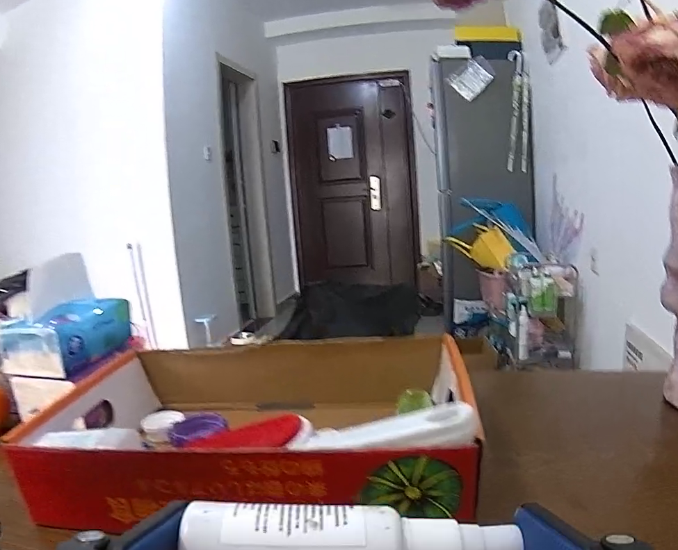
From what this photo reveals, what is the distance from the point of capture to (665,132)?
102.5cm

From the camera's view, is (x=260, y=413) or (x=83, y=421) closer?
(x=83, y=421)

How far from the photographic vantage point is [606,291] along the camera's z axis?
5.128 feet

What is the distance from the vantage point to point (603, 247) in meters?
1.58

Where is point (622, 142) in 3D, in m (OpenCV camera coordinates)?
(0.824, -0.438, 1.348)

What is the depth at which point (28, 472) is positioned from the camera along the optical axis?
29.7cm

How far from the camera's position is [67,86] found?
2.76 metres

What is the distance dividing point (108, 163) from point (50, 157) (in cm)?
48.0

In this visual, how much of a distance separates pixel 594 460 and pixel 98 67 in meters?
3.21

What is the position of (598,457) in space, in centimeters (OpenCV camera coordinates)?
(20.7, 13.7, 35.4)

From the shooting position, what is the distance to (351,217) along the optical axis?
15.833 feet

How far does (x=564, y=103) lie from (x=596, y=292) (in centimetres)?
87.0

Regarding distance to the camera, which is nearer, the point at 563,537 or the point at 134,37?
the point at 563,537

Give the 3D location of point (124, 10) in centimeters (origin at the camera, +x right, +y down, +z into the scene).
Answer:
(-125.9, -165.1, 262.8)

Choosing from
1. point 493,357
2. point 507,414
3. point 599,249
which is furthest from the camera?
point 493,357

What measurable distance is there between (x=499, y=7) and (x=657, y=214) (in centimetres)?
276.0

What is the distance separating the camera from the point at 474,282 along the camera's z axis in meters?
2.97

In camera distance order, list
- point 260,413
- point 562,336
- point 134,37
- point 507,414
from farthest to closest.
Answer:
point 134,37 > point 562,336 > point 260,413 > point 507,414

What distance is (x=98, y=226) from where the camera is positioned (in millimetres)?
2864

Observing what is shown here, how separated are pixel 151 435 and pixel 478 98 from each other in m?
2.83

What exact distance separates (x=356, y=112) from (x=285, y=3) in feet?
4.08

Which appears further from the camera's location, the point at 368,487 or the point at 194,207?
the point at 194,207

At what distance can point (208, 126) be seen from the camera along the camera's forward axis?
331.3 centimetres
